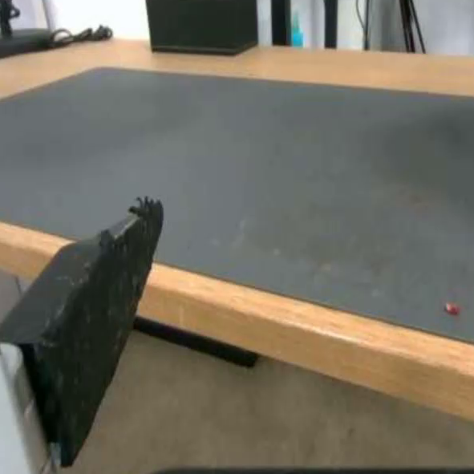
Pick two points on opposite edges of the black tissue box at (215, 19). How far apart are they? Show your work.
True size ≈ 22.6 cm
Edges: (148, 21), (255, 19)
Apparent size = sqrt((255 - 148)^2 + (21 - 19)^2) = 107 px
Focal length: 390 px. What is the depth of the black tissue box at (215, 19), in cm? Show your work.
Depth = focal length * true size / apparent size = 390 * 22.6 / 107 = 82.4 cm
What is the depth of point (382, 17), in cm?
231.0
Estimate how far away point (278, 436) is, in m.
1.078
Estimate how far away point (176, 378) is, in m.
1.234
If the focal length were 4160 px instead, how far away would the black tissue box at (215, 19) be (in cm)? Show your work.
Depth = focal length * true size / apparent size = 4160 * 22.6 / 107 = 878.7 cm
